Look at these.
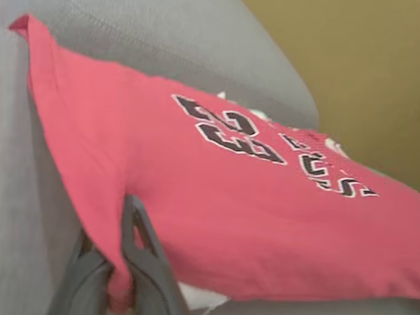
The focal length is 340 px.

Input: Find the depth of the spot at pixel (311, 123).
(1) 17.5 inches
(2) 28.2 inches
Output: (2)
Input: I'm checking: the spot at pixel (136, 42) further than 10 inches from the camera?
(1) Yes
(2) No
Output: (1)
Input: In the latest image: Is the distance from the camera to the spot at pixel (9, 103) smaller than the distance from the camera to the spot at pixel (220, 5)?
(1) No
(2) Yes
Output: (2)
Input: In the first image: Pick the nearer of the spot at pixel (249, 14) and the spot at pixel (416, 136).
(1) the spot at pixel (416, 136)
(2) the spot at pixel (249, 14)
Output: (1)
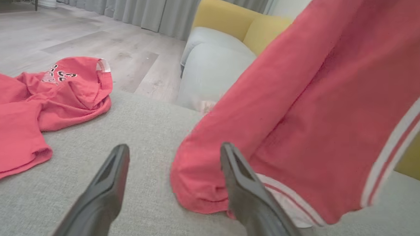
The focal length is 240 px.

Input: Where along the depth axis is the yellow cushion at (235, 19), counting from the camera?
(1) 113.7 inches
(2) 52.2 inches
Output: (1)
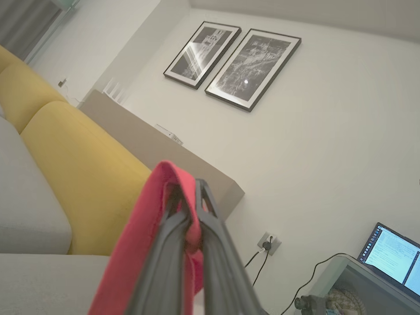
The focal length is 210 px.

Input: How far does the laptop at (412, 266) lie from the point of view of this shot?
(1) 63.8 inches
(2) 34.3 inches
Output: (2)
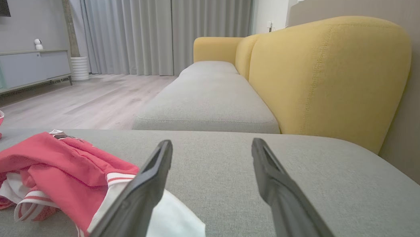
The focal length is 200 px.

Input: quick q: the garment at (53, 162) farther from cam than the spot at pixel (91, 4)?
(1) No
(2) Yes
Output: (1)
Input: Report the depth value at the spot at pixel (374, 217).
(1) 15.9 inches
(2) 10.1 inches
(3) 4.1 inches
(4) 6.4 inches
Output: (2)
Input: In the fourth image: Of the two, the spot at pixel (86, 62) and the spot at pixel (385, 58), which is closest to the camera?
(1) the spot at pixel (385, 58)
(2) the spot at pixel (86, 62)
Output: (1)
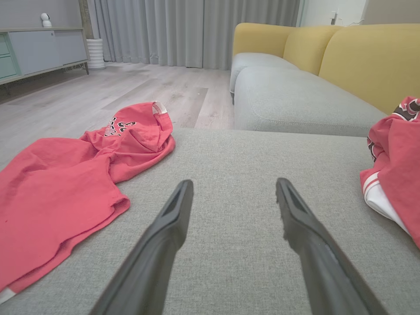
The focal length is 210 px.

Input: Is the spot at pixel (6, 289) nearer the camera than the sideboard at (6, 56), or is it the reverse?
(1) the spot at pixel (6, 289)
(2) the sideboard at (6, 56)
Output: (1)
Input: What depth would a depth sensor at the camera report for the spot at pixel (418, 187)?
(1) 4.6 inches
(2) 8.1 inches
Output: (2)
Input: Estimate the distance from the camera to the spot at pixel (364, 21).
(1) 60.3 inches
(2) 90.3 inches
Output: (1)
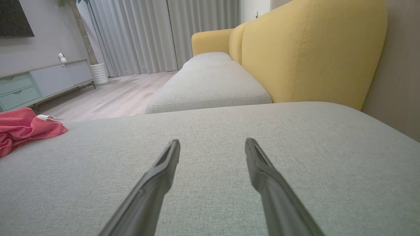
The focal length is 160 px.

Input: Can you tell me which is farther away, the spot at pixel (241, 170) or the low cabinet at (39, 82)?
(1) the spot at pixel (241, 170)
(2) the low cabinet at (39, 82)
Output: (2)
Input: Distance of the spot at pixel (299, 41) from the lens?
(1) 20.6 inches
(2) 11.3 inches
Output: (1)
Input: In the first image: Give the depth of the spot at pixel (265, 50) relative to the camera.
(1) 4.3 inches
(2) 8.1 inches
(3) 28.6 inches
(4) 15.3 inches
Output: (3)
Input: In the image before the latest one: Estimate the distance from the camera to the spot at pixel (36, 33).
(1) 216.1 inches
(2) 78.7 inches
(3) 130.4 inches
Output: (2)
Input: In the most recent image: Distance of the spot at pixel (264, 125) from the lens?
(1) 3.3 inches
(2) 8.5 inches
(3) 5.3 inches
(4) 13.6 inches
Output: (4)
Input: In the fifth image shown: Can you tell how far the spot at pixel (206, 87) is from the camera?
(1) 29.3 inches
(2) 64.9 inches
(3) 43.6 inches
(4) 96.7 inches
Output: (4)
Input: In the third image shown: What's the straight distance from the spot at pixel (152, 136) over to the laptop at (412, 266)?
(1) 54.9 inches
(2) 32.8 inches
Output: (1)
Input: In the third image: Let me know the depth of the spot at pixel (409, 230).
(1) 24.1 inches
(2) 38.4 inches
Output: (2)
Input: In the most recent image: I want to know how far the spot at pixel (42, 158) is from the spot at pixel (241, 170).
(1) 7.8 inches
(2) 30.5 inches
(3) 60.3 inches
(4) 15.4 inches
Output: (4)
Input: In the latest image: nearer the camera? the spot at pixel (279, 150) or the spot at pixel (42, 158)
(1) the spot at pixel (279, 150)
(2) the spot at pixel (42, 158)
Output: (1)
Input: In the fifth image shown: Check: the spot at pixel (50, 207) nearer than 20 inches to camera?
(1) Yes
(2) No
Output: (1)
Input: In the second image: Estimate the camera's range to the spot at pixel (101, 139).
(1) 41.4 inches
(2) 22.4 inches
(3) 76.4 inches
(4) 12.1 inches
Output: (4)
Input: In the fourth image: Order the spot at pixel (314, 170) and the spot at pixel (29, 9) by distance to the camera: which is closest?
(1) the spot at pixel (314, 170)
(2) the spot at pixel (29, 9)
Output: (1)
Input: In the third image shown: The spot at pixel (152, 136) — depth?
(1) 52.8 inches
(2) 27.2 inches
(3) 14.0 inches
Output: (1)
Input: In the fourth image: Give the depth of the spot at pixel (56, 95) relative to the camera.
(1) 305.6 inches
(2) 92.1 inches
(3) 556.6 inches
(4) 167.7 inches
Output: (2)
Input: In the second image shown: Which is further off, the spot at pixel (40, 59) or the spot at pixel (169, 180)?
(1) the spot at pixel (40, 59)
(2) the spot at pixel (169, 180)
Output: (1)
